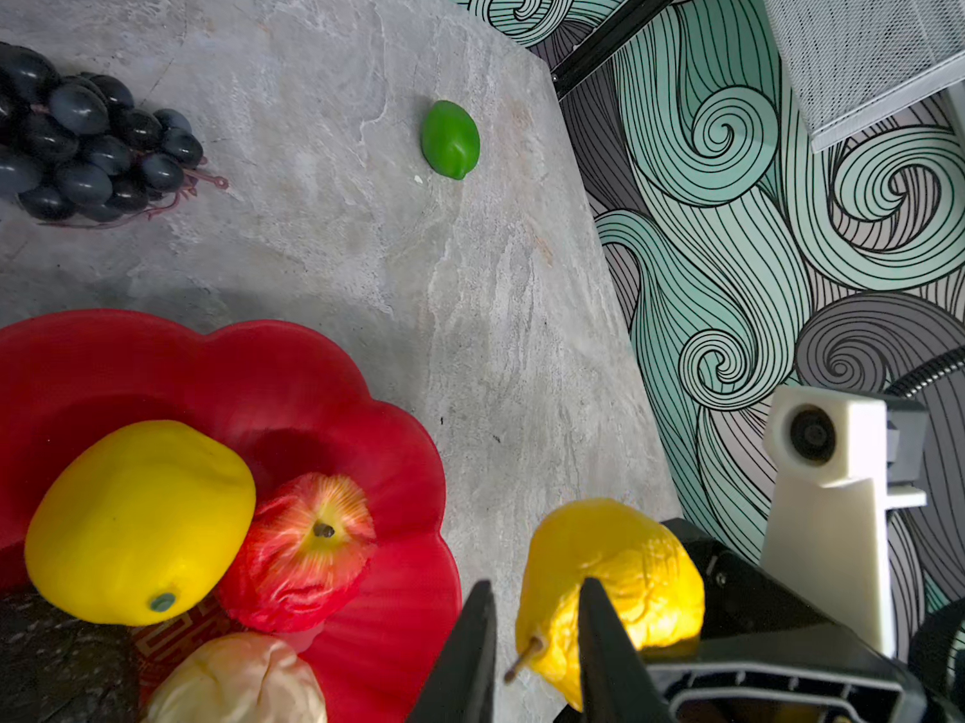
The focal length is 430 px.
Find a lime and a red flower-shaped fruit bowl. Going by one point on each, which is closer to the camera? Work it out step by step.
Lime: at (448, 132), depth ≈ 39.8 cm
Red flower-shaped fruit bowl: at (66, 376), depth ≈ 17.7 cm
Comparison: 17.7 < 39.8
Answer: red flower-shaped fruit bowl
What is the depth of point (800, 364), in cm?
56.7
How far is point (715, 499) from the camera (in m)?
0.65
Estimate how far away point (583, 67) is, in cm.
70.1
